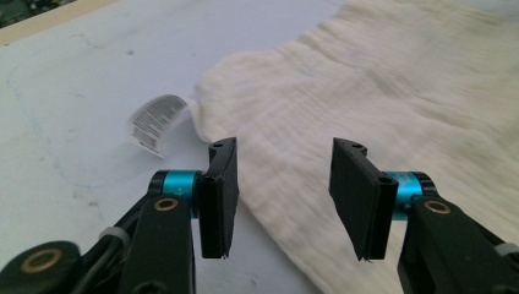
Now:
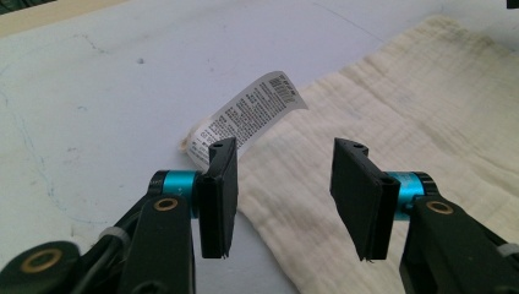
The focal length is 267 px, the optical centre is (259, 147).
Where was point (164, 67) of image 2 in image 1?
[151, 56]
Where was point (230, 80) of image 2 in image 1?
[210, 62]
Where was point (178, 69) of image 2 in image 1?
[163, 56]
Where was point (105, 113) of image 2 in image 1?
[100, 98]
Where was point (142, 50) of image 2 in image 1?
[131, 43]
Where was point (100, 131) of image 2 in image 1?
[96, 114]
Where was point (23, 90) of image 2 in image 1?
[30, 85]
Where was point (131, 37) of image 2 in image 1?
[122, 33]
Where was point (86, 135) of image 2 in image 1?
[84, 117]
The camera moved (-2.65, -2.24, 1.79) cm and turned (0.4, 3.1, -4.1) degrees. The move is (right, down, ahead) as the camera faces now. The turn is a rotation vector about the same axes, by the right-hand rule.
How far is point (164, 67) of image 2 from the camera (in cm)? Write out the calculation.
Same point in image 1: (151, 56)
Lens distortion: small
With the camera's turn undone = (151, 56) rotated by (-0.4, -3.1, 4.1) degrees = (141, 48)
Shift in x = 141 - 164 = -23 px
Pixels from centre = 141 - 259 = -118 px
Depth = (focal length * move right - pixels from centre * move ahead) / shift = (267 * (-2.65) - (-118) * 1.79) / (-23) = (-707.55 - (-211.22)) / (-23) = -496.33 / (-23) = 21.6 cm
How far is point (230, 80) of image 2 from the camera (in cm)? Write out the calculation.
Same point in image 1: (210, 62)
Lens distortion: small
With the camera's turn undone = (210, 62) rotated by (-0.4, -3.1, 4.1) degrees = (201, 59)
Shift in x = 201 - 230 = -29 px
Pixels from centre = 201 - 259 = -58 px
Depth = (focal length * move right - pixels from centre * move ahead) / shift = (267 * (-2.65) - (-58) * 1.79) / (-29) = (-707.55 - (-103.82)) / (-29) = -603.73 / (-29) = 20.8 cm
